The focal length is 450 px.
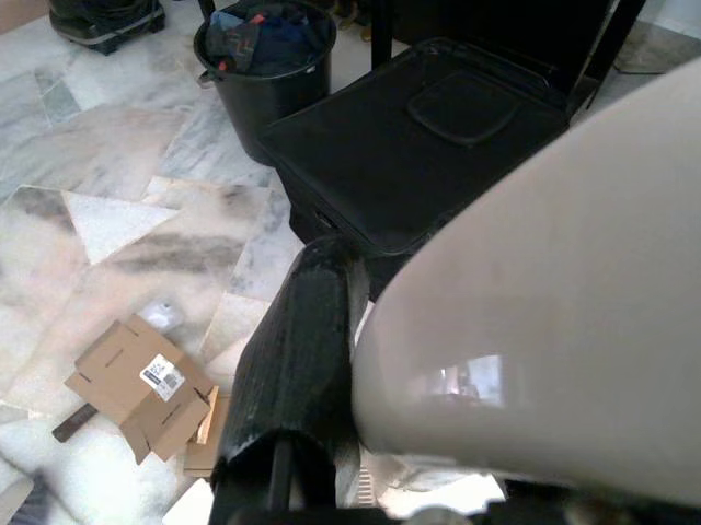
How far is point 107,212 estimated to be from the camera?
39.43 inches

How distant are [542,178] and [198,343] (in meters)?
0.837

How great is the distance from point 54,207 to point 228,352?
0.583m

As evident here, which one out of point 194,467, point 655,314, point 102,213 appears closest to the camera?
point 655,314

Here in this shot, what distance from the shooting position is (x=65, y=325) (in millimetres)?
859

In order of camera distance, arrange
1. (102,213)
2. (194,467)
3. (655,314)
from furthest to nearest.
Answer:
(102,213) → (194,467) → (655,314)

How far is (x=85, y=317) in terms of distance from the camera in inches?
34.05

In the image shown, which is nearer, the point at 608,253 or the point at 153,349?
the point at 608,253

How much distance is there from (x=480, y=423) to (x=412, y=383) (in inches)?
0.44

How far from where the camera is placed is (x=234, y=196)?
3.310ft

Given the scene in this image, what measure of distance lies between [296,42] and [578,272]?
947 mm

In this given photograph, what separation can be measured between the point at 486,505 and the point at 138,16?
157.5 cm

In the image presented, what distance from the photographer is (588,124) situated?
6.1cm

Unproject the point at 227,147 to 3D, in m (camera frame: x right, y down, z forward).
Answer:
(-0.304, -0.278, 1.093)

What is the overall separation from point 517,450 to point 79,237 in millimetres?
1099

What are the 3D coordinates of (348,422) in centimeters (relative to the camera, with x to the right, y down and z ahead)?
(0.0, 2.8, 7.5)

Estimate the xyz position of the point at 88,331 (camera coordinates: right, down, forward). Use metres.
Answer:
(-0.501, 0.137, 0.848)

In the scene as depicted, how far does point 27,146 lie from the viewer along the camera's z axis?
1.135 metres

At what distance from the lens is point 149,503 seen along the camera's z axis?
0.693m

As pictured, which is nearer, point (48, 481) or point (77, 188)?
point (48, 481)

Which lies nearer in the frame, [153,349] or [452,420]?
[452,420]

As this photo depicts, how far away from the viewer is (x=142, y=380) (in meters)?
0.769

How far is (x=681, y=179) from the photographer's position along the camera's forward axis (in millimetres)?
49
